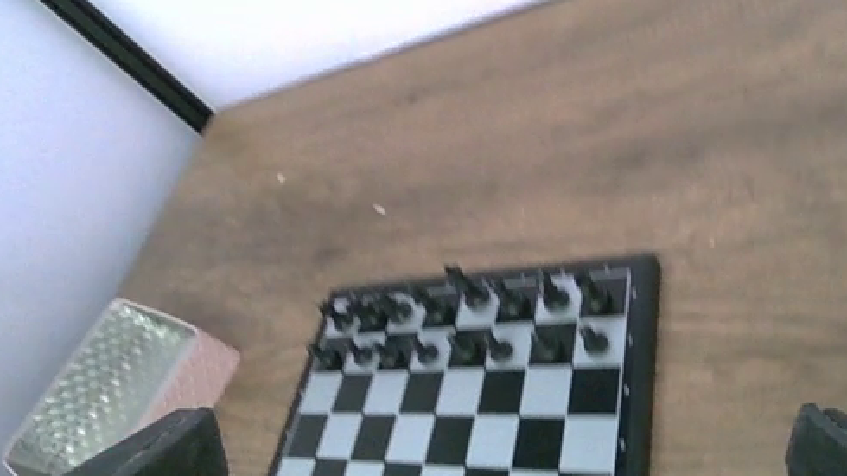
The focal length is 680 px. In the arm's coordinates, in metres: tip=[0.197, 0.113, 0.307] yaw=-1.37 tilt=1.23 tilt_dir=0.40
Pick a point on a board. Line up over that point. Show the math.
Board: pixel (458, 471)
Spot straight below the gripper: below the picture
Offset right in the picture ~ -0.176 m
Offset up in the picture ~ 0.122 m
Picture right, in the arm's axes = (cos(yaw), sin(yaw)) = (cos(-1.37), sin(-1.37)) = (0.199, -0.980)
Picture up, in the arm's axes = (-sin(yaw), cos(yaw)) = (0.980, 0.199)
Move = offset right * picture right + offset up * picture up = -0.176 * (0.199, -0.980) + 0.122 * (0.980, 0.199) = (0.085, 0.197) m
Target = tip + move = (0.197, 0.113) + (0.085, 0.197) = (0.282, 0.310) m
Length of the move = sqrt(0.085**2 + 0.197**2) = 0.215 m
Lined up already (within 0.02 m)? 0.215 >= 0.02, so no
